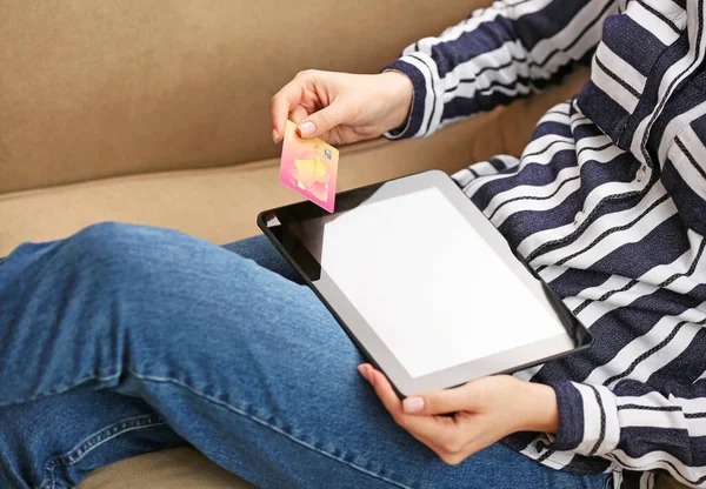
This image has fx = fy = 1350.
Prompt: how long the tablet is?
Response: 26.7 cm

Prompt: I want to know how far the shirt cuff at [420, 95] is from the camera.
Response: 121.1 cm

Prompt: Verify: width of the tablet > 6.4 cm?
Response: yes

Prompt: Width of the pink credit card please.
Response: 5.1 cm

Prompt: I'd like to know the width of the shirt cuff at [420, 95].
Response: 7.6 cm

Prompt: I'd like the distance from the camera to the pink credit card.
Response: 108.5 cm

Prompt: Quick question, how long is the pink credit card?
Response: 8.0 cm

